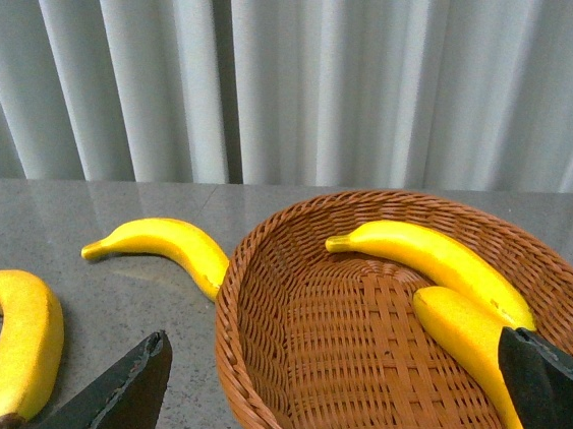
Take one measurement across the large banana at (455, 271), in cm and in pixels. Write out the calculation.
True size ≈ 15.7 cm
Edge pixels: (356, 230), (523, 299)
Size in the image = √((523 - 356)² + (299 - 230)²) = 181 px
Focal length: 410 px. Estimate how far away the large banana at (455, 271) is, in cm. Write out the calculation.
Distance from the camera = focal length × true size / size in the image = 410 × 15.7 / 181 = 35.6 cm
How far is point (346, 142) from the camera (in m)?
0.62
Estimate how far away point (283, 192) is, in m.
0.61
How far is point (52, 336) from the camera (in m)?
0.30
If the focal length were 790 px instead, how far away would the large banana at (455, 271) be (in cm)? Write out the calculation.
Distance from the camera = focal length × true size / size in the image = 790 × 15.7 / 181 = 68.5 cm
